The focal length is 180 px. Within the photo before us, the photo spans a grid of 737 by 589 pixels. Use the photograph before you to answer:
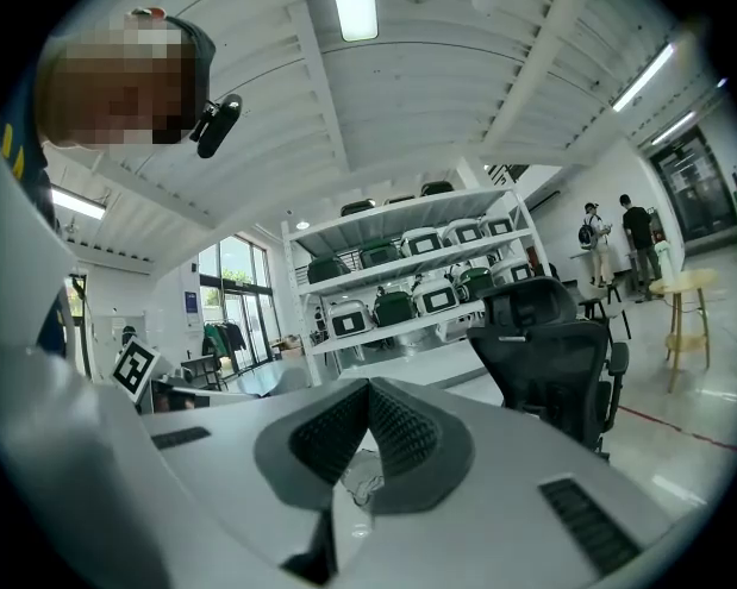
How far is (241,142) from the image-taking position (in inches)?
44.51

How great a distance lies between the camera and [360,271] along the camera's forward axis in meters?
1.20

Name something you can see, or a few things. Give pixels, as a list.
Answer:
- cloth (361, 478)

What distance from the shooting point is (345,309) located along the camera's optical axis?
135.4cm

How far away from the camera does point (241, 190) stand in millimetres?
1720

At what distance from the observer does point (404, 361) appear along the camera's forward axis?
1631mm

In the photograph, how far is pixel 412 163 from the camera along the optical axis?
5.852ft

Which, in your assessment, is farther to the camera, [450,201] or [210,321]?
[210,321]

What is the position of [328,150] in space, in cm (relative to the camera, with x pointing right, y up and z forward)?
(-44.5, 156.6, 160.3)

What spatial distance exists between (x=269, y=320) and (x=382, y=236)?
19.885ft

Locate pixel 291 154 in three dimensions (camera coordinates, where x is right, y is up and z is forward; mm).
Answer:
(-818, 1472, 1499)

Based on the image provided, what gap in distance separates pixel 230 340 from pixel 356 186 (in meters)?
4.34

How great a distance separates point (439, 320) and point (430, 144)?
2154 millimetres

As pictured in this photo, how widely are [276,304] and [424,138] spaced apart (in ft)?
23.49

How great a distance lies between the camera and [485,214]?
1717 mm

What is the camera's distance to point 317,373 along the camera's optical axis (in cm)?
118.0

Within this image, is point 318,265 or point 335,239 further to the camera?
point 335,239

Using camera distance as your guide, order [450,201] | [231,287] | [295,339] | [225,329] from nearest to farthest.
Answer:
[450,201], [225,329], [231,287], [295,339]
